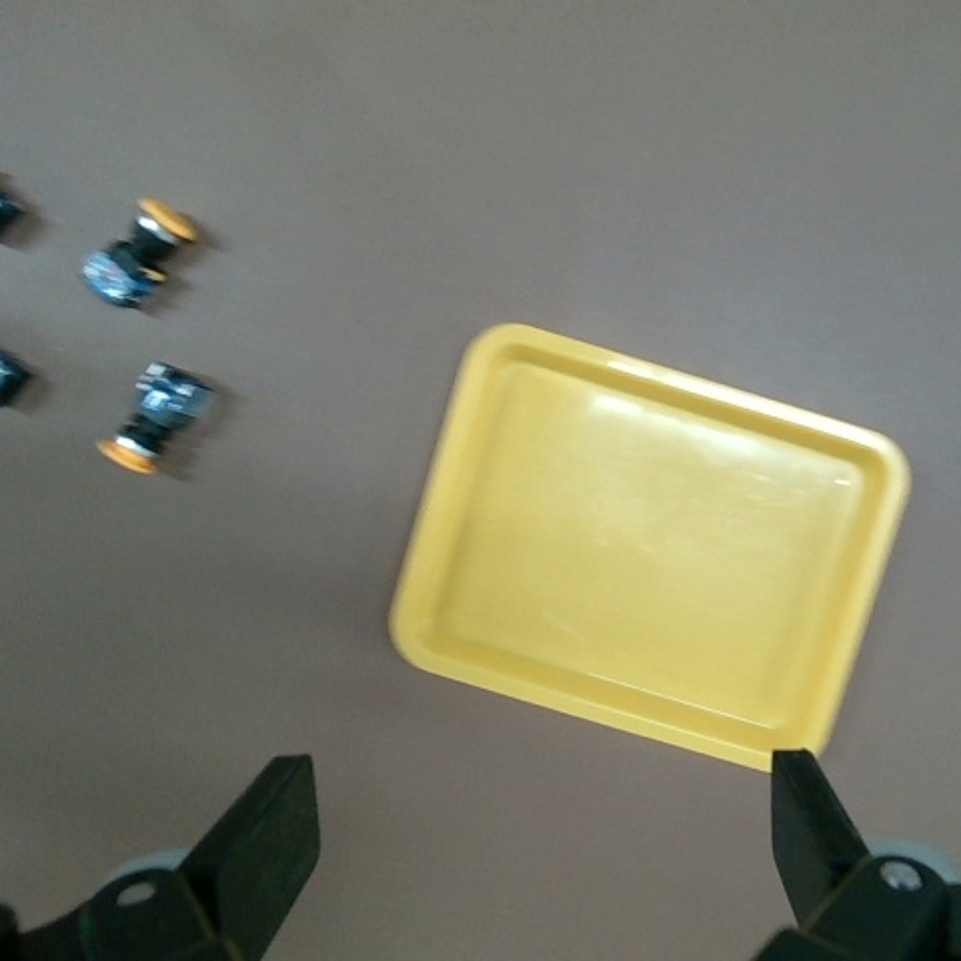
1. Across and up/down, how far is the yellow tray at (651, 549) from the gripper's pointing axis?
right 0.057 m / down 0.039 m
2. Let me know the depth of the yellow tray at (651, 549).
0.588 m
